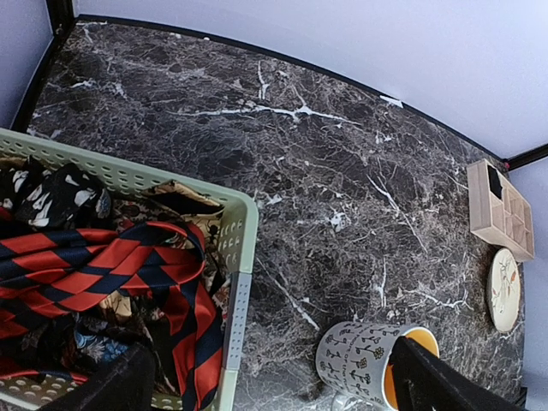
> Looking at the image, does the white patterned mug sit to the right of the end effector?
yes
> from the fingertips, is the pale green basket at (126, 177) under 100 millimeters away
no
> How far does the hand have to reach forward to get level with the white patterned mug? [millimeters]
116 millimeters
